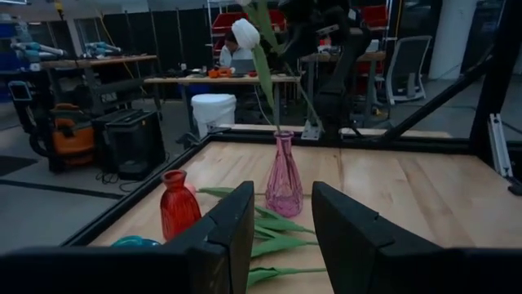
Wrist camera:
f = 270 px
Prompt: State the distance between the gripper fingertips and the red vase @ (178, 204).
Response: 31.8 centimetres, roughly.

